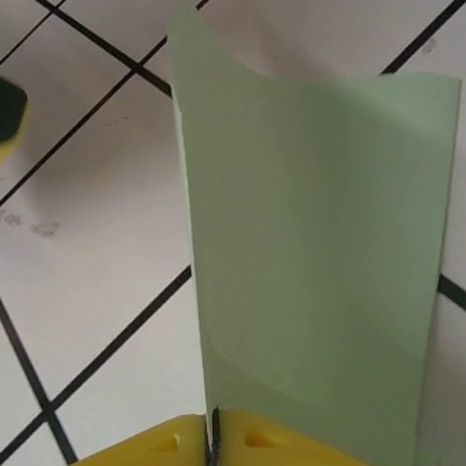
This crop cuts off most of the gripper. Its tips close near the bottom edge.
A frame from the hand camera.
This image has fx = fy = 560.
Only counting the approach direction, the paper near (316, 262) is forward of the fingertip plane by 5.8 centimetres.
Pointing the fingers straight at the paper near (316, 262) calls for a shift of 2.7 centimetres right and 0.3 centimetres up.
